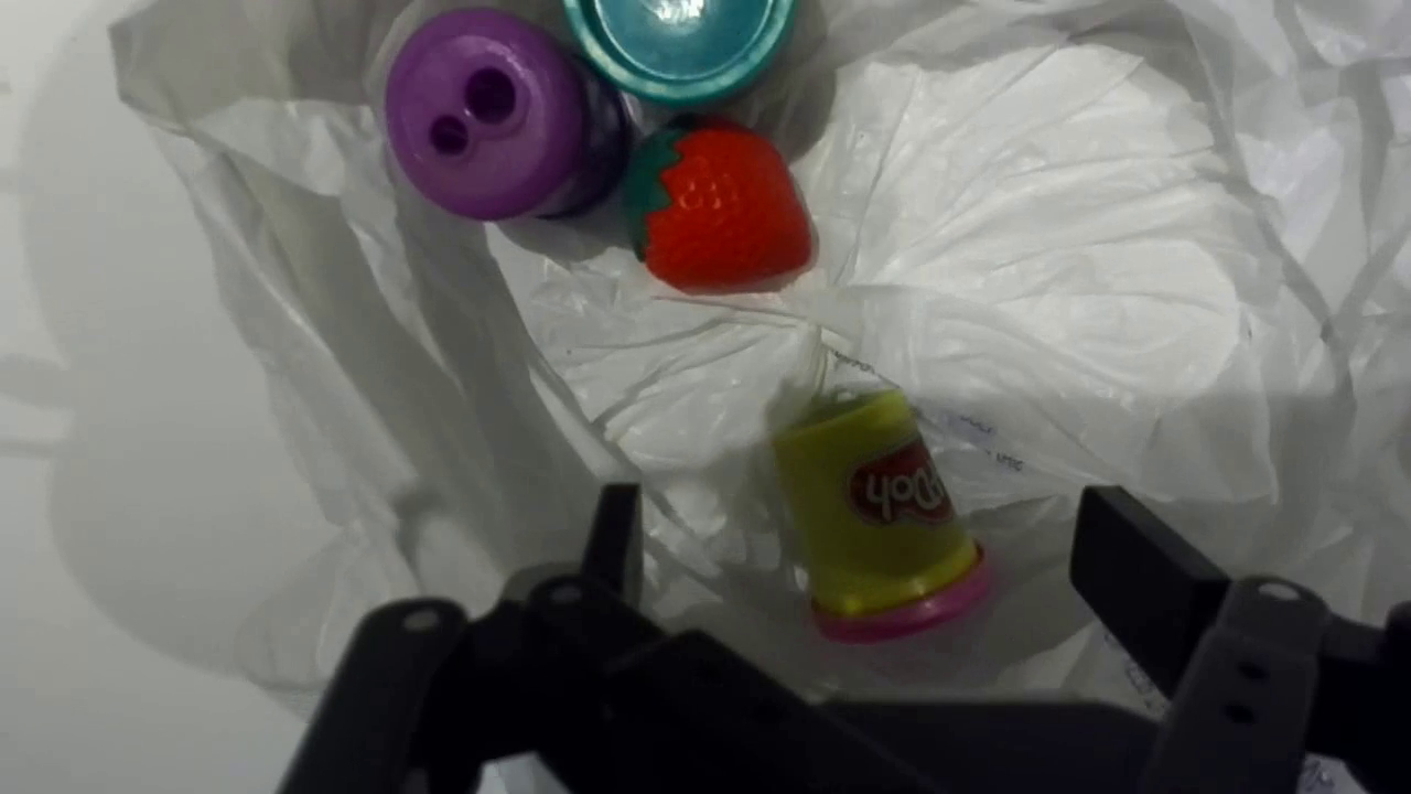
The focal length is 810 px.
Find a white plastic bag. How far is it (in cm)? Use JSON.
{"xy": [1105, 183], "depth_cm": 21.5}
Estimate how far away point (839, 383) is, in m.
0.23
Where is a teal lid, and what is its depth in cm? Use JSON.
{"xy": [684, 51], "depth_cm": 17.1}
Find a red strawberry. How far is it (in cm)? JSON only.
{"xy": [722, 238], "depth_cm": 19.2}
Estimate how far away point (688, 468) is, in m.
0.24
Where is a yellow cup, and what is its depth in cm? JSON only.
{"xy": [889, 547], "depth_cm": 21.5}
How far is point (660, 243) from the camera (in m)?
0.20
